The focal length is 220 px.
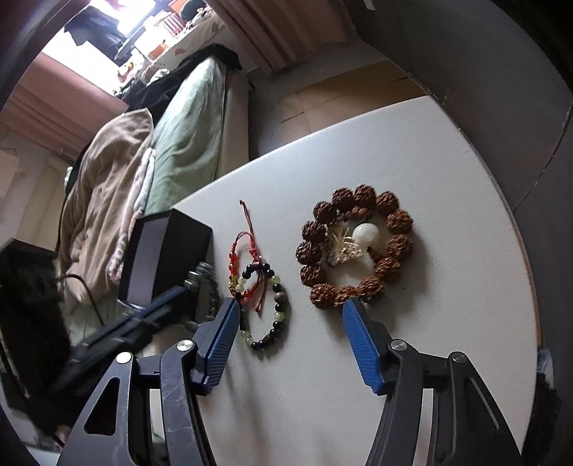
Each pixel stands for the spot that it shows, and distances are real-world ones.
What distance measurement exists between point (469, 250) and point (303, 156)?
0.176 m

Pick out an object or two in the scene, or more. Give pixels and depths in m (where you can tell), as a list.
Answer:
- worktop [412,161]: 0.156 m
- brown seed bracelet [358,247]
- red cord bracelet [247,247]
- dark-and-pale bead bracelet [276,315]

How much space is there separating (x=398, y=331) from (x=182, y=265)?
0.205m

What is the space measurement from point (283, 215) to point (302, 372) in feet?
0.454

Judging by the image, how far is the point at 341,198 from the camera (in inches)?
6.34

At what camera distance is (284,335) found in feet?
0.555

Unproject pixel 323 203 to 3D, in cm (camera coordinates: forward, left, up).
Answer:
(17.0, -2.7, 3.4)

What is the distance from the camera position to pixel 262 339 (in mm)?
172

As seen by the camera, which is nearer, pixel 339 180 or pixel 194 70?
pixel 339 180

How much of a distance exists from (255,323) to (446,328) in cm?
15.3

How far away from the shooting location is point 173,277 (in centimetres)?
19.8

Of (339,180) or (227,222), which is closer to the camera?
(339,180)

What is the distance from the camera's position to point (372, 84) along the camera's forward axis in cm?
76.9

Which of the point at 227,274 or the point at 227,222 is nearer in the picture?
the point at 227,274

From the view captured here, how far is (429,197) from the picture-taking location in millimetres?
142

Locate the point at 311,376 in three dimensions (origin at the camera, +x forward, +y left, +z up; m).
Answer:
(0.147, -0.017, -0.099)

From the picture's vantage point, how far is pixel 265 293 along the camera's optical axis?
0.189m

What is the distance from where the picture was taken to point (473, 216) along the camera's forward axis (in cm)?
12.0
